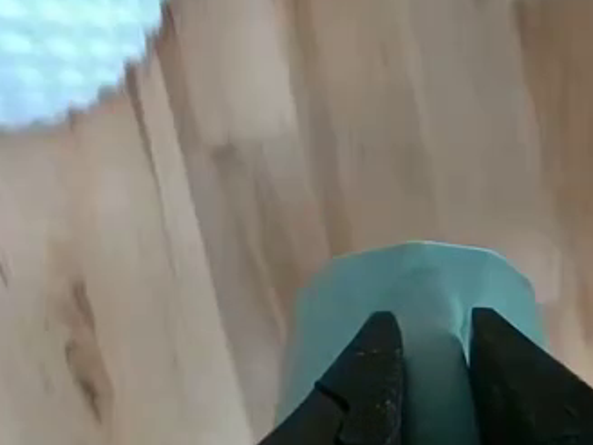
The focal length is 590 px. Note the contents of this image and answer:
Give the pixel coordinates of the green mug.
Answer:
(405, 302)

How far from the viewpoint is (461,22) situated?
8.55 inches

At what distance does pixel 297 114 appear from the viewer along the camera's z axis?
0.721 ft

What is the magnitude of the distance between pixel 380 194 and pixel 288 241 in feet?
0.127

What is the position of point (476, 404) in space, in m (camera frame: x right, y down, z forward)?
(0.027, 0.027, 0.084)

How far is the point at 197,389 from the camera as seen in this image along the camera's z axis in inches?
8.74

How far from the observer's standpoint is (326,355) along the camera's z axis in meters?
0.134

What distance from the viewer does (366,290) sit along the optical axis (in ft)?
0.449

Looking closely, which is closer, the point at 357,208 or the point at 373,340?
the point at 373,340

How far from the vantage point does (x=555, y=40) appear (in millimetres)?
216

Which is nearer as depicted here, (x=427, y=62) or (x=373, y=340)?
(x=373, y=340)

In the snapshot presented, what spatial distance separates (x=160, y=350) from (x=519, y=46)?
0.177 m

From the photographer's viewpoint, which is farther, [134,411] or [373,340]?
[134,411]

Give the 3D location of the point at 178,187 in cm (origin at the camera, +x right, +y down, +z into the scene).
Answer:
(-4.2, -1.3, 22.2)

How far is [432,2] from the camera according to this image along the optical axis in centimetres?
21.8

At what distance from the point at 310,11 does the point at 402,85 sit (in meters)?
0.043

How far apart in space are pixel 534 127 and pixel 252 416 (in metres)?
0.154

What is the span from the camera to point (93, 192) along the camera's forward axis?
22.3 centimetres
